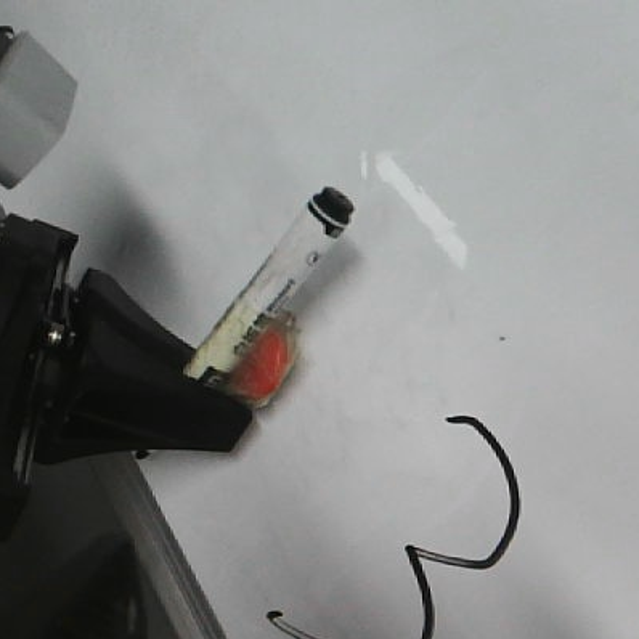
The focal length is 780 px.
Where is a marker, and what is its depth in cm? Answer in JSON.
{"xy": [256, 312], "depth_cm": 29.1}
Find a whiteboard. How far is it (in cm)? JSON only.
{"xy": [626, 244], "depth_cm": 26.0}
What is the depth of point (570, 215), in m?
0.270
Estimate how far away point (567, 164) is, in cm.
27.3
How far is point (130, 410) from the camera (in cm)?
27.7
